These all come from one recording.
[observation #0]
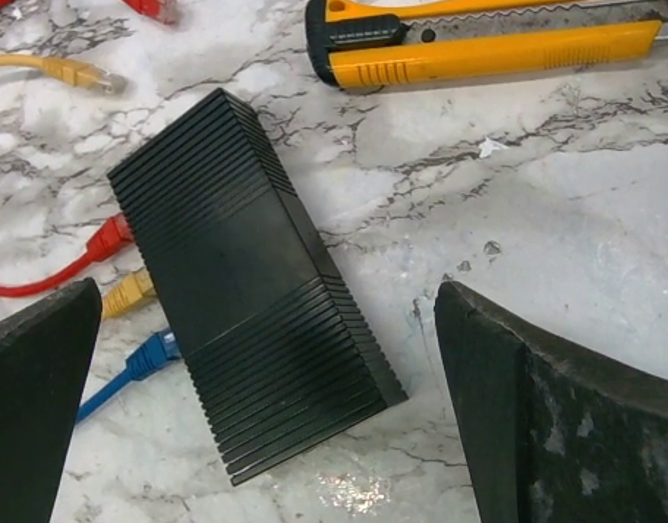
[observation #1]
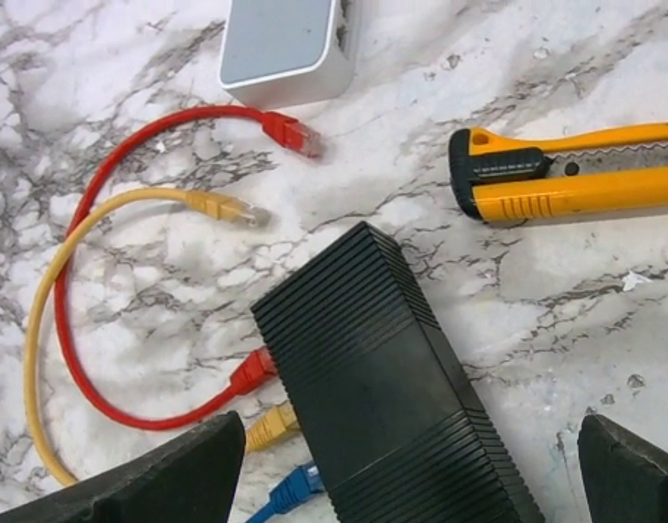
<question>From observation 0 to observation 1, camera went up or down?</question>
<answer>up</answer>
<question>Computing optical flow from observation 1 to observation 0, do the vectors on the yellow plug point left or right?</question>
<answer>left</answer>
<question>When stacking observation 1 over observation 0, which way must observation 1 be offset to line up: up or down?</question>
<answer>up</answer>
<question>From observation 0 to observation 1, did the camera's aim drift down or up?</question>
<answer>up</answer>
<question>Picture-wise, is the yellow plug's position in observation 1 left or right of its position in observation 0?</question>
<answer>right</answer>
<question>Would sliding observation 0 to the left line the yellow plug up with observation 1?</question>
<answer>no</answer>
